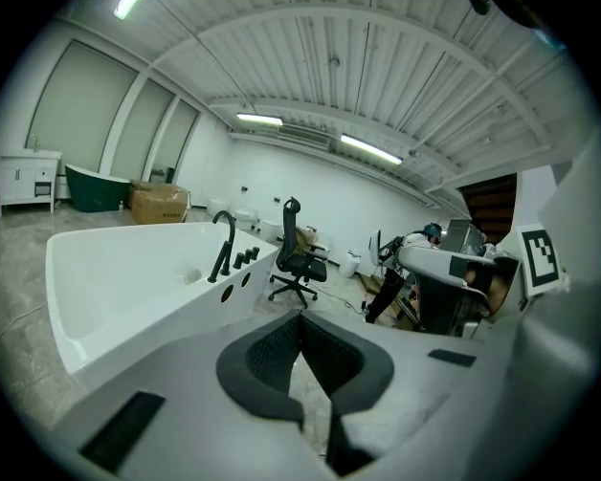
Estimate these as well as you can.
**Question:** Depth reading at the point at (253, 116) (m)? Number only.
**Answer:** 2.45

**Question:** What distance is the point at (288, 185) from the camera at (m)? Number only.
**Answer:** 3.84

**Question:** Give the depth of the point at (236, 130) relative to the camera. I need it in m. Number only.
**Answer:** 3.61

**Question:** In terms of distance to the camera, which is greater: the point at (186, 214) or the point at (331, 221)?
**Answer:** point at (331, 221)

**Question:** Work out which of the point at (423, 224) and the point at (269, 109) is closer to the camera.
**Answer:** point at (269, 109)

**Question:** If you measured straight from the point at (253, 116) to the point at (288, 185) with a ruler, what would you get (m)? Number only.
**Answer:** 1.92

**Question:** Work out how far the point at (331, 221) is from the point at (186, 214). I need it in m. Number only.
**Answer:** 3.27

